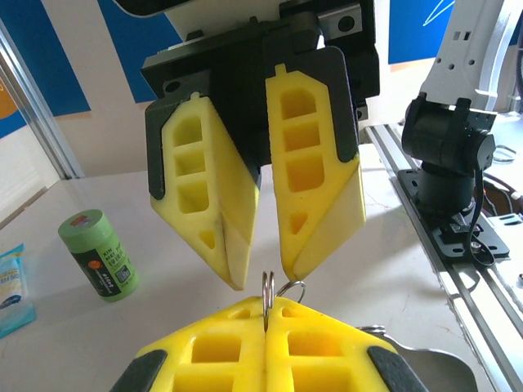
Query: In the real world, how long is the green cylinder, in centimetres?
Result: 11.3cm
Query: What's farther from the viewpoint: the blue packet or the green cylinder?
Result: the blue packet
